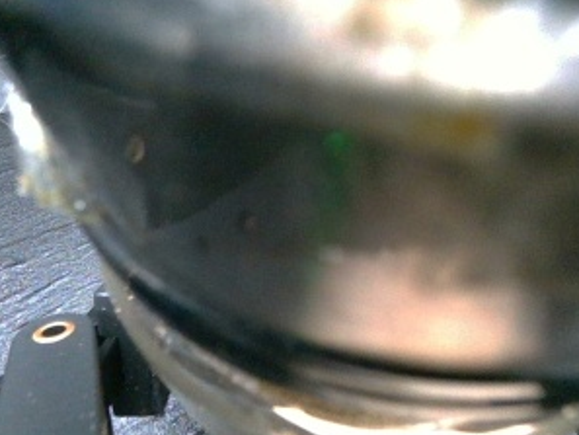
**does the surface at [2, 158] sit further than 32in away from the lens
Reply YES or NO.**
NO

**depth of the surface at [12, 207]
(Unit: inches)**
About 12.6in.

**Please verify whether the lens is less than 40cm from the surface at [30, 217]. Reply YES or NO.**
YES

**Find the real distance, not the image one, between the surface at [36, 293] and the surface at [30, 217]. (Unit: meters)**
The distance is about 0.069m.

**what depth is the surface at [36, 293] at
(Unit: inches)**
Its depth is about 10.9in.

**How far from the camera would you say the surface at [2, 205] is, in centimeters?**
Approximately 32.1cm.

